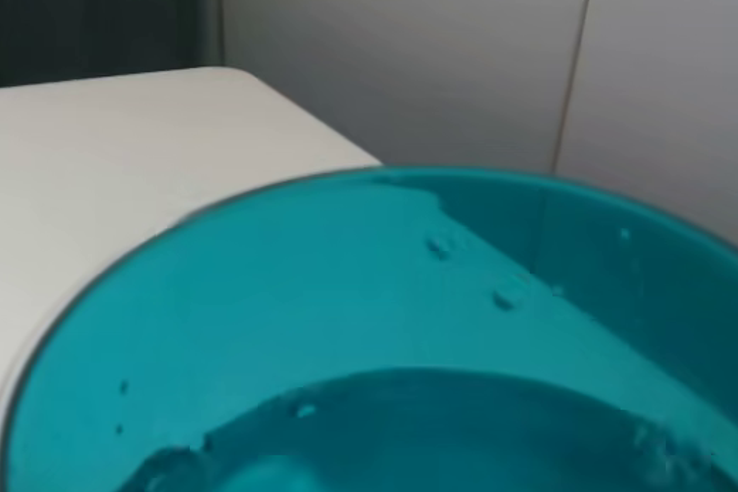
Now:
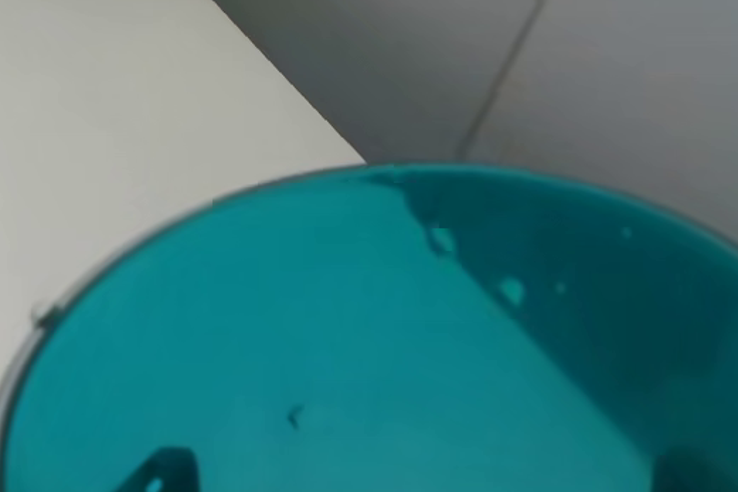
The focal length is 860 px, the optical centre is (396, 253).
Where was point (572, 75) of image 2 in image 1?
[646, 86]
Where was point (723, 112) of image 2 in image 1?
out of view
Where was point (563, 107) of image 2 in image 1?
[643, 120]
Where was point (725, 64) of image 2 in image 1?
out of view
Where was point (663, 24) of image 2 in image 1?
[727, 14]
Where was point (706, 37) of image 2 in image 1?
out of view
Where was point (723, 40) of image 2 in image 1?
out of view
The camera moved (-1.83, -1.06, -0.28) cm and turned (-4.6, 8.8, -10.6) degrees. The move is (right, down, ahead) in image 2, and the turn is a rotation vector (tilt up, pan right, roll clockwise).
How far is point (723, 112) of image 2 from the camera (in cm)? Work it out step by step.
Match in image 1: out of view, so can't triangulate
Depth by eye ≈ 45.2 cm
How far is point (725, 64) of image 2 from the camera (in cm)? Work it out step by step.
Match in image 1: out of view, so can't triangulate
Depth by eye ≈ 44.4 cm
